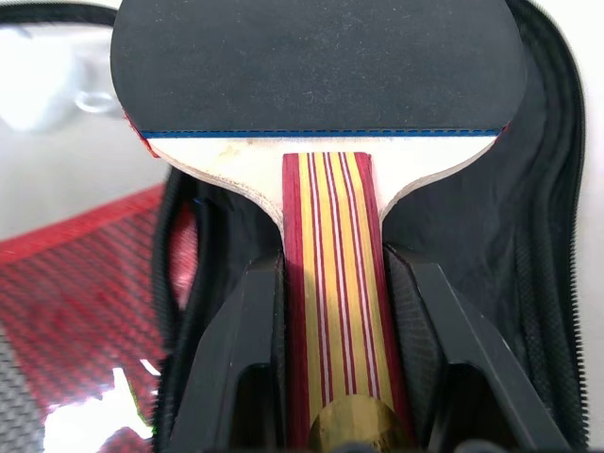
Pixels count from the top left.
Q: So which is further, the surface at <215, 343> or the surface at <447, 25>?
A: surface at <447, 25>
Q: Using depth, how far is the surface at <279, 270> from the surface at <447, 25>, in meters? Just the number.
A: 0.103
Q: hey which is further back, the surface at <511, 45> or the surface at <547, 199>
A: surface at <547, 199>
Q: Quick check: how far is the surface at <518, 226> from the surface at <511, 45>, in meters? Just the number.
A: 0.067
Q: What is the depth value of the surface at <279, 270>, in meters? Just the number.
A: 0.083
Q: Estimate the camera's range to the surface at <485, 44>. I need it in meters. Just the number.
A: 0.123
